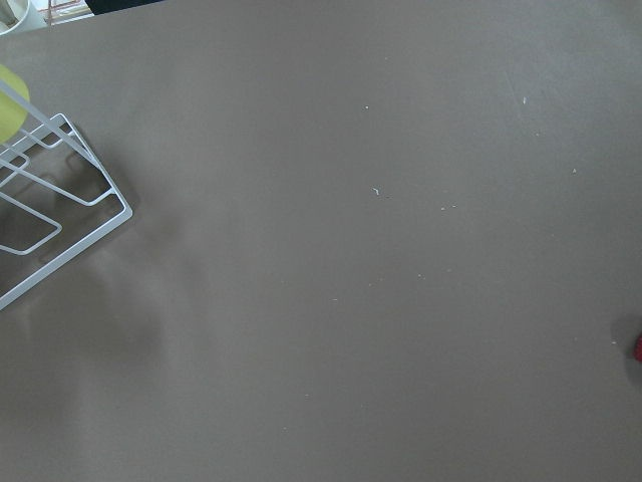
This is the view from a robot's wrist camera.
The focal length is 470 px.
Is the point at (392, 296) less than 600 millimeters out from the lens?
Yes

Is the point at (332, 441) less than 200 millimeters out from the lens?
No

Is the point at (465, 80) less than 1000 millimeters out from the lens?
Yes

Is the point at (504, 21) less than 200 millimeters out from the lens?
No

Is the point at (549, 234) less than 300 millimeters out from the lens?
No

